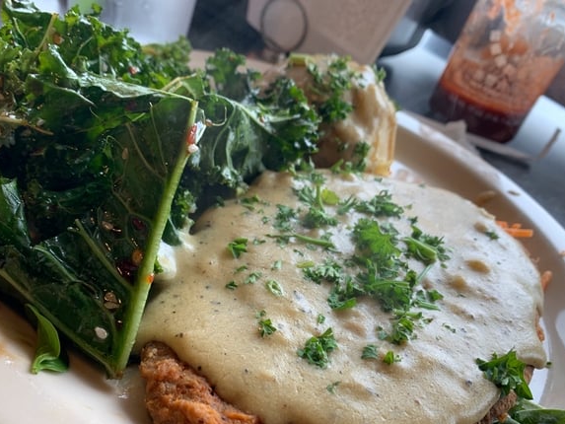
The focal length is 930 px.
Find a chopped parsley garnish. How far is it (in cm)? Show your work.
Location: (507, 374)
Edges: (476, 359), (531, 395)
Apparent span = √((531 − 476)² + (395 − 359)²) = 66 px
Actual span ≈ 2.4 cm
Distance = focal length × actual span ÷ apparent span = 930 × 2.4 ÷ 66 = 33.8 cm
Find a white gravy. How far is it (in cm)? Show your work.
Location: (303, 315)
Edges: (146, 309), (536, 335)
Apparent span = √((536 − 146)² + (335 − 309)²) = 391 px
Actual span ≈ 14.4 cm
Distance = focal length × actual span ÷ apparent span = 930 × 14.4 ÷ 391 = 34.3 cm
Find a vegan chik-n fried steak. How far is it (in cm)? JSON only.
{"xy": [338, 322], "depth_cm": 34.7}
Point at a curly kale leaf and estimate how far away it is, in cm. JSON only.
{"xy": [88, 247], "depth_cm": 33.7}
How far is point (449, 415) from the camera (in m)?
0.328
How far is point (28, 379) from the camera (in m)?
0.301
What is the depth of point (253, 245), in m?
0.372
